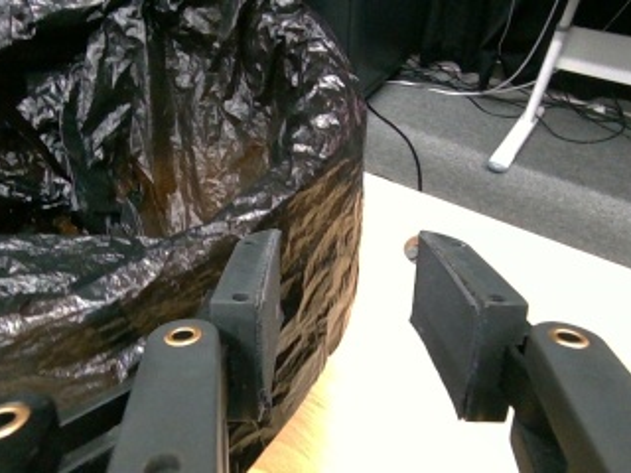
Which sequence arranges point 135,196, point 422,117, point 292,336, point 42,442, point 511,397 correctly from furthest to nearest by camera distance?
point 422,117 → point 135,196 → point 292,336 → point 511,397 → point 42,442

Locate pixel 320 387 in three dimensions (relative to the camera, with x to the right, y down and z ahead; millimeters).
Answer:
(4, 129, 366)

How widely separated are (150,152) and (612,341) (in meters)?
0.420

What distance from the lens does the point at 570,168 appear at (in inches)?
59.42

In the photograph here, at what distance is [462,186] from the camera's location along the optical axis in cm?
146.1

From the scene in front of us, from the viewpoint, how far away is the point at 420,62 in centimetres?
204.0

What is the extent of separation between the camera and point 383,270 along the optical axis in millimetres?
450

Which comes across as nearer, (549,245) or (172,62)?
(172,62)

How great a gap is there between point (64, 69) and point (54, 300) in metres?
0.214

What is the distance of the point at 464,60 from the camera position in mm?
1915

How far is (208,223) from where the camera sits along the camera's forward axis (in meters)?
0.137

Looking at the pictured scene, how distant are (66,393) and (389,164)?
4.933ft

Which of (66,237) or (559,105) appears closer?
(66,237)

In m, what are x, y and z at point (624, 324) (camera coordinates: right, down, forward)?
(0.286, 0.081, 0.397)

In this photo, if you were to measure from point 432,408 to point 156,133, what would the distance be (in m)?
0.301

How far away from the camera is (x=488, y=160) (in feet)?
5.082

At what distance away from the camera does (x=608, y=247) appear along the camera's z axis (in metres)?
1.264

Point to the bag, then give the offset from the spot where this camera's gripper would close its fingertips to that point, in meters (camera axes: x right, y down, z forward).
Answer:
(93,178), offset (-0.141, -0.042, 0.144)
